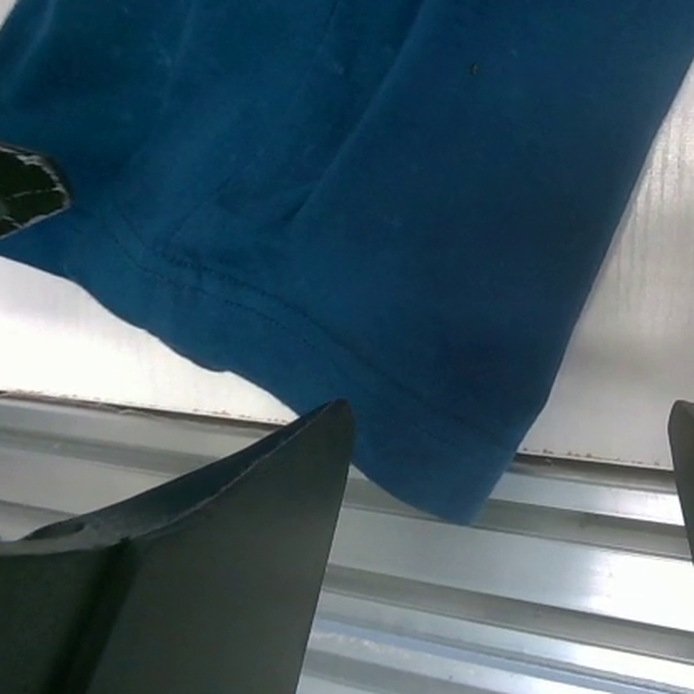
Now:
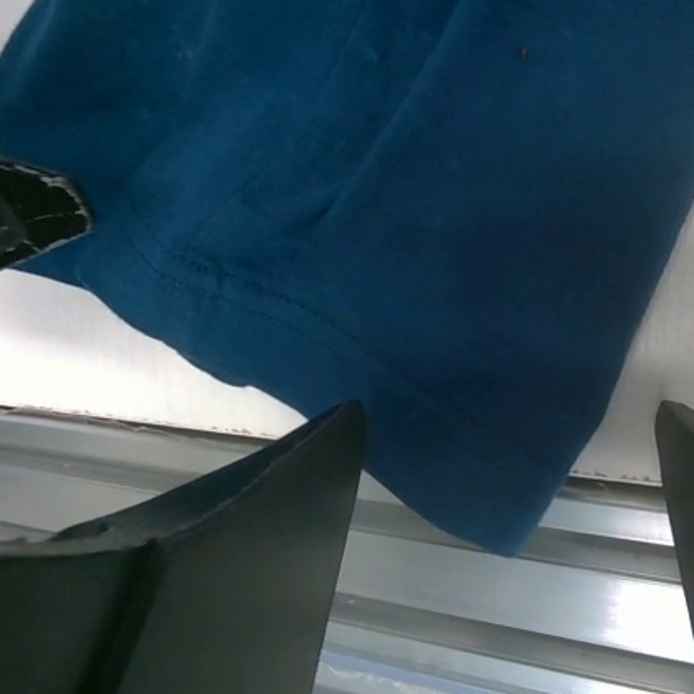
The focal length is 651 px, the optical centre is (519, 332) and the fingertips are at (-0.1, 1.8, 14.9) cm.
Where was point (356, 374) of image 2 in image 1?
[324, 361]
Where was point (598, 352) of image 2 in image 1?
[545, 341]
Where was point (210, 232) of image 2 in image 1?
[189, 229]
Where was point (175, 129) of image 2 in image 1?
[156, 133]
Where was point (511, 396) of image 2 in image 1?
[465, 381]
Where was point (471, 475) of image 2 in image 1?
[429, 452]
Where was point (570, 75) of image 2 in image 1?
[517, 90]
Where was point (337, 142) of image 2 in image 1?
[306, 148]
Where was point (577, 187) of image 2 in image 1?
[523, 192]
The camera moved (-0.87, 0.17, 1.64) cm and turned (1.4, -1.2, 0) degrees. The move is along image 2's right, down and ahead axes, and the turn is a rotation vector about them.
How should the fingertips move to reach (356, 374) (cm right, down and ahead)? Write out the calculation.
Match in image 1: (324, 361)
Lens distortion: small
Without the rotation = (324, 361) rotated by (-1.4, 1.2, 0) degrees = (339, 377)
Parallax in x = 339 - 356 = -17 px
Pixels from centre = 339 - 519 = -180 px
Depth = (focal length × move right - pixels from centre × move ahead) / parallax = (651 × (-0.87) - (-180) × 1.64) / (-17) = (-566.37 - (-295.2)) / (-17) = -271.17 / (-17) = 16.0 cm
Right of the camera = (x - centre x) × depth / focal length = (356 - 519) × 16.0 / 651 = -4.0 cm
Down from the camera = (y - centre y) × depth / focal length = (374 - 332) × 16.0 / 651 = 1.0 cm
Offset = (right, down, depth) - fingertips = (-4.0, 1.0, 16.0) - (-0.1, 1.8, 14.9) = (-3.9, -0.8, 1.1) cm
If I closed now, would that point be between the fingertips? maybe
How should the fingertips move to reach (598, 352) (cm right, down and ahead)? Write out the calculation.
Match in image 1: (545, 341)
Lens distortion: small
Without the rotation = (545, 341) rotated by (-1.4, 1.2, 0) degrees = (559, 357)
Parallax in x = 559 - 598 = -39 px
Pixels from centre = 559 - 519 = 40 px
Depth = (focal length × move right - pixels from centre × move ahead) / parallax = (651 × (-0.87) - 40 × 1.64) / (-39) = (-566.37 - 65.6) / (-39) = -631.97 / (-39) = 16.2 cm
Right of the camera = (x - centre x) × depth / focal length = (598 - 519) × 16.2 / 651 = 2.0 cm
Down from the camera = (y - centre y) × depth / focal length = (352 - 332) × 16.2 / 651 = 0.5 cm
Offset = (right, down, depth) - fingertips = (2.0, 0.5, 16.2) - (-0.1, 1.8, 14.9) = (2.1, -1.3, 1.3) cm
If I closed now, would that point be between the fingertips? no
